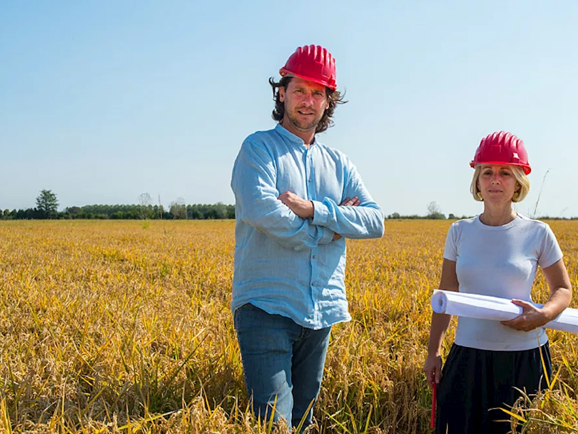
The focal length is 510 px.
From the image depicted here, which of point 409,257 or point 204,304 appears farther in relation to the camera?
point 409,257

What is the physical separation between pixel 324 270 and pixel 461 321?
2.18 feet

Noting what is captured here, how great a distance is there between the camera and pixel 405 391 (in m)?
2.86

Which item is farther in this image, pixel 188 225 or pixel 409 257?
pixel 188 225

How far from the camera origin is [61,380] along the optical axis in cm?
284

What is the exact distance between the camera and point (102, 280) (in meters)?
6.67

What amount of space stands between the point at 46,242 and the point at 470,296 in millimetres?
14643

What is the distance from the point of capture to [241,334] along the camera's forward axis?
2.19 metres

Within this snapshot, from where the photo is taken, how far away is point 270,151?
89.2 inches

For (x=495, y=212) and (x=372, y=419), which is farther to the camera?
(x=372, y=419)

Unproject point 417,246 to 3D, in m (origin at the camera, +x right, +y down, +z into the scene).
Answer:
(3.42, 0.77, 13.42)

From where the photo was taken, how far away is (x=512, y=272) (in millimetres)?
2102

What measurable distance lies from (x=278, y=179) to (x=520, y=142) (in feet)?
3.50

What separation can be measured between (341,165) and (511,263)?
924mm

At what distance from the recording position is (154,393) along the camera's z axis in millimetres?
2742

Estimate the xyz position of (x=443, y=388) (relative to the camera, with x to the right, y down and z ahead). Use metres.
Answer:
(0.70, 0.78, 2.28)

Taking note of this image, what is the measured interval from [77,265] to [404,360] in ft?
21.4

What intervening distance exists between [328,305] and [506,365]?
80 centimetres

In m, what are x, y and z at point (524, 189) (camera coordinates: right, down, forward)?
(1.03, -0.12, 2.18)

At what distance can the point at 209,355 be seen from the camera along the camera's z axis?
3.07 m

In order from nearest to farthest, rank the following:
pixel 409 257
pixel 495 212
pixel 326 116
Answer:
pixel 495 212, pixel 326 116, pixel 409 257

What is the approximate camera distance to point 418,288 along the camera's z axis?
5.76m

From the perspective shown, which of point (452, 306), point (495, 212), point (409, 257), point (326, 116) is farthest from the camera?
point (409, 257)
